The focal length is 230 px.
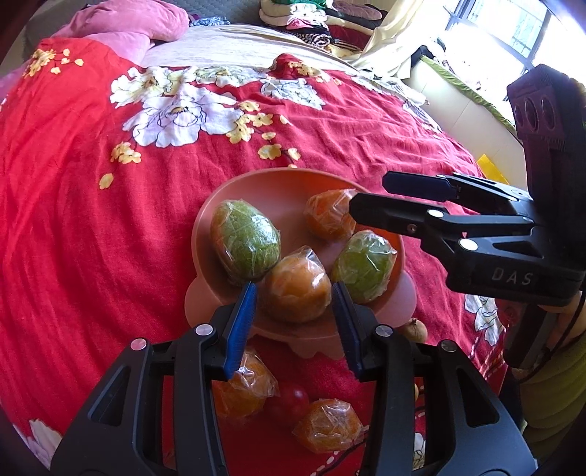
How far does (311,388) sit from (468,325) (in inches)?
6.68

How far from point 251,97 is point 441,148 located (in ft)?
1.131

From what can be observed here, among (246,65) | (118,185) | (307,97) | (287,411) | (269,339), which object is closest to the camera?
(287,411)

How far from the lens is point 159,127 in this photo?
0.634ft

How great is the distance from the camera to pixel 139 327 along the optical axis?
104mm

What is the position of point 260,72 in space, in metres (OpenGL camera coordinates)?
(-0.067, 0.339, -0.380)

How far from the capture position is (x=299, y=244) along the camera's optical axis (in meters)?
0.166

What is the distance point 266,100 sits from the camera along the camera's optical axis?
26.5cm

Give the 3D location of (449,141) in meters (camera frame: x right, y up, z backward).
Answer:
(0.354, 0.211, -0.389)

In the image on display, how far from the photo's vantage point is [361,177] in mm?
229

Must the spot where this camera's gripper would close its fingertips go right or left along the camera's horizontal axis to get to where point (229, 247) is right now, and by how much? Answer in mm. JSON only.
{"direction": "left", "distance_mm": 35}

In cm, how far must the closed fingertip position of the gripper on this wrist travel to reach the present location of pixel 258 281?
2.1

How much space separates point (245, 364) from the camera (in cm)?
9.3

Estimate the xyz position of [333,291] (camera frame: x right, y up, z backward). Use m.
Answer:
(0.021, -0.029, -0.112)

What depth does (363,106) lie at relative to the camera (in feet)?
1.182

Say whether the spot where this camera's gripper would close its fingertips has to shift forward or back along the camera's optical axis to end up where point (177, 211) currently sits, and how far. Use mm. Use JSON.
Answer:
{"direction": "forward", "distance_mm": 21}

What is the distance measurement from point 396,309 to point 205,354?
0.125 meters

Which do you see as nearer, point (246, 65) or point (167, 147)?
point (167, 147)

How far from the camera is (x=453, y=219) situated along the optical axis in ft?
0.257

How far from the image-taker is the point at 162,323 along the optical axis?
111 mm

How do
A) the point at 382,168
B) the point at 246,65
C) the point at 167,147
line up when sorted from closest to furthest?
the point at 167,147 → the point at 382,168 → the point at 246,65

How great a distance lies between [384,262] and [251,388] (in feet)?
0.354

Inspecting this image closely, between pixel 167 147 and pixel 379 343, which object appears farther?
pixel 167 147

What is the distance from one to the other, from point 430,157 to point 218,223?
0.344 metres

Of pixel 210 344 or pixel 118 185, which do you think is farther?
pixel 118 185

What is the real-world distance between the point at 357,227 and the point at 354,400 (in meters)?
0.133

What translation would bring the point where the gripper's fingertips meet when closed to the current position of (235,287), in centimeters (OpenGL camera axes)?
(-3.5, 0.2, -0.5)
